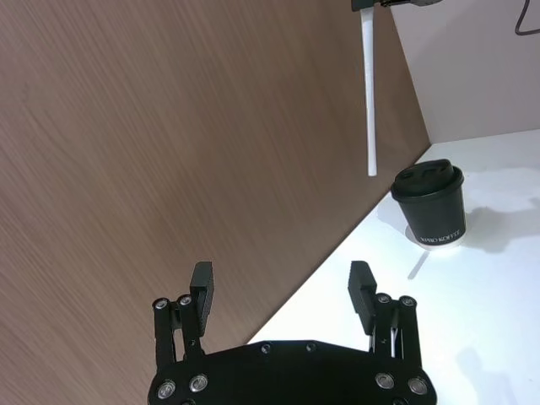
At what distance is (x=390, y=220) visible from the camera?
566 millimetres

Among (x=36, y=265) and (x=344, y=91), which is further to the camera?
(x=344, y=91)

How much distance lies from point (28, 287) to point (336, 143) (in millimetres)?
466

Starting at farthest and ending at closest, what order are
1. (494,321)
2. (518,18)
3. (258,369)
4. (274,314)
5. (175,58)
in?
(518,18) → (274,314) → (175,58) → (494,321) → (258,369)

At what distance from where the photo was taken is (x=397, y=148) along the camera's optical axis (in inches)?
27.28

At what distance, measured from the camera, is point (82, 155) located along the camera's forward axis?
1.074 ft

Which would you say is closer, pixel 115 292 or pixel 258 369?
pixel 258 369

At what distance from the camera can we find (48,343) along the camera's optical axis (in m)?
0.310

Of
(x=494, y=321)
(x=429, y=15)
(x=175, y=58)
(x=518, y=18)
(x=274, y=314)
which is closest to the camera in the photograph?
(x=494, y=321)

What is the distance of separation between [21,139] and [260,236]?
0.292 metres

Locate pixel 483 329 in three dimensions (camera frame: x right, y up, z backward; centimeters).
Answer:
(21.0, -12.2, -32.2)

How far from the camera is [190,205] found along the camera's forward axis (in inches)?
15.79

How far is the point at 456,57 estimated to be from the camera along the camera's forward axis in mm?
650

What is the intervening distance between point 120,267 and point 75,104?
0.170 m

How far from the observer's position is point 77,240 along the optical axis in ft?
1.066

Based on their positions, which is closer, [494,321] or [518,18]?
[494,321]

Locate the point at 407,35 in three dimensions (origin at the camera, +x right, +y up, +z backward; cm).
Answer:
(28.7, 35.1, -68.5)

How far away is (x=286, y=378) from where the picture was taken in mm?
115

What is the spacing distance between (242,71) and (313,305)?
1.100ft

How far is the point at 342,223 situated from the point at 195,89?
0.329m

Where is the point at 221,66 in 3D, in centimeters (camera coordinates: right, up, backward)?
(-6.1, 17.9, -42.8)

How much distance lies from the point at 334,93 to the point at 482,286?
368 millimetres

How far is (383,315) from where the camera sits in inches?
5.93
